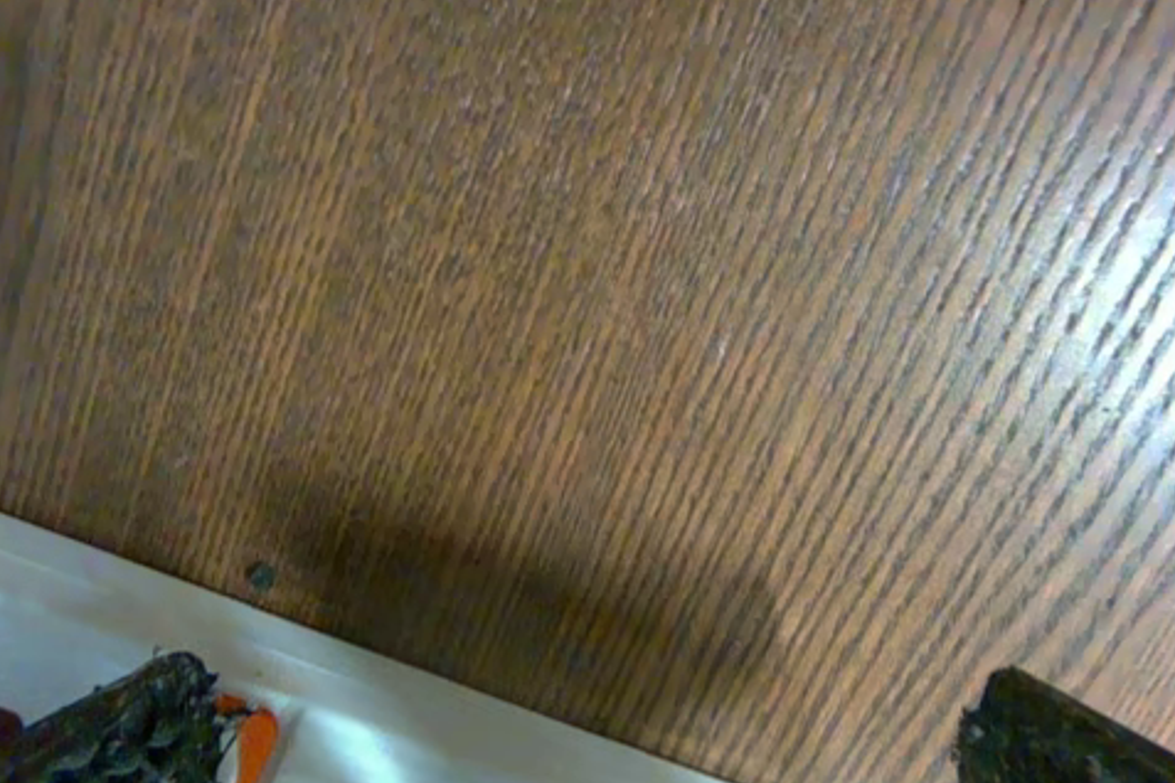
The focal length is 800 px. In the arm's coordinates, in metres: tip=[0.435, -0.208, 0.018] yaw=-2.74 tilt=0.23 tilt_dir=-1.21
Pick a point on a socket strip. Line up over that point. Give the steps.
Socket strip: pixel (410, 732)
Going straight down, the gripper lands at: (597, 606)
Error right in the picture ≈ -0.025 m
Error up in the picture ≈ -0.010 m
Picture right, in the arm's axes = (cos(yaw), sin(yaw)) = (cos(-2.74), sin(-2.74)) = (-0.920, -0.391)
Picture up, in the arm's axes = (-sin(yaw), cos(yaw)) = (0.391, -0.920)
Move = error right × picture right + error up × picture up = -0.025 × (-0.920, -0.391) + (-0.010) × (0.391, -0.920) = (0.019, 0.019) m
Target = tip + move = (0.435, -0.208) + (0.019, 0.019) = (0.454, -0.189) m
Distance to move = √(0.019² + 0.019²) = 0.027 m
Already lined up (within 0.02 m)? 0.027 ≥ 0.02, so no
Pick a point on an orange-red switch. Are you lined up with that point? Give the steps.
Orange-red switch: pixel (252, 762)
Going straight down, the gripper lands at: (597, 606)
Error right in the picture ≈ -0.044 m
Error up in the picture ≈ -0.011 m
Picture right, in the arm's axes = (cos(yaw), sin(yaw)) = (cos(-2.74), sin(-2.74)) = (-0.920, -0.391)
Picture up, in the arm's axes = (-sin(yaw), cos(yaw)) = (0.391, -0.920)
Move = error right × picture right + error up × picture up = -0.044 × (-0.920, -0.391) + (-0.011) × (0.391, -0.920) = (0.036, 0.027) m
Target = tip + move = (0.435, -0.208) + (0.036, 0.027) = (0.471, -0.181) m
Distance to move = √(0.036² + 0.027²) = 0.045 m
Lined up (within 0.02 m)? 0.045 ≥ 0.02, so no
